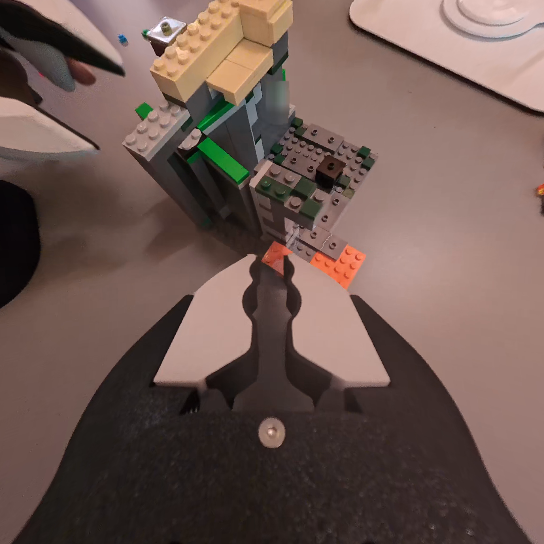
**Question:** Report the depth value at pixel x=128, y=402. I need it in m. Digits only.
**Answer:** 0.058

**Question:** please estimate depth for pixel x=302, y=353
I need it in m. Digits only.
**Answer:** 0.071

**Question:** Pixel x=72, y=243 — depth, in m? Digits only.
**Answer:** 0.196

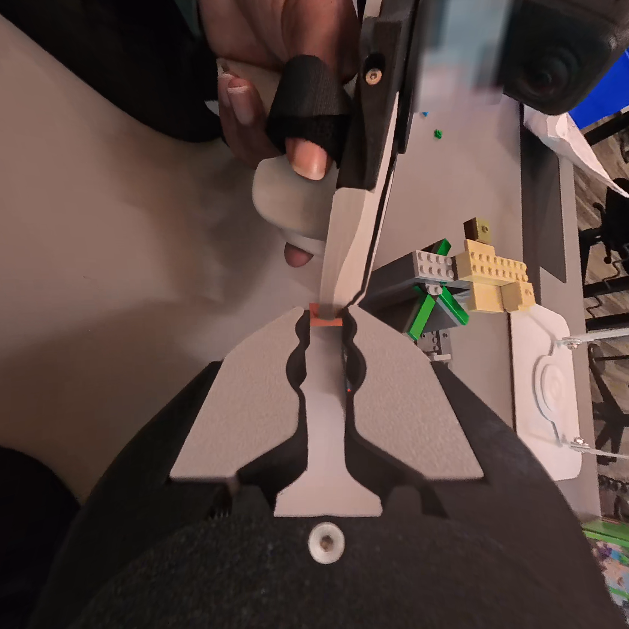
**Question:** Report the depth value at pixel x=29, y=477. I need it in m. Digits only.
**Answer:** 0.132

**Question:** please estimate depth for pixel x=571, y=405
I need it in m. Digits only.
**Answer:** 0.406

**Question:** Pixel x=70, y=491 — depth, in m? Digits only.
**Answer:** 0.144

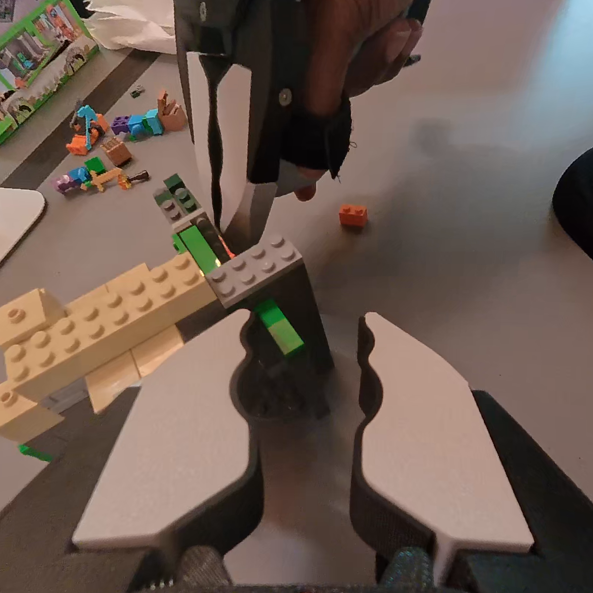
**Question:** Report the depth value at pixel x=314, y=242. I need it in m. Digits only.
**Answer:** 0.263

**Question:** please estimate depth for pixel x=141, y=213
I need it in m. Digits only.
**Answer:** 0.322

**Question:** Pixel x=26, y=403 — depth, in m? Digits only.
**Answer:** 0.126

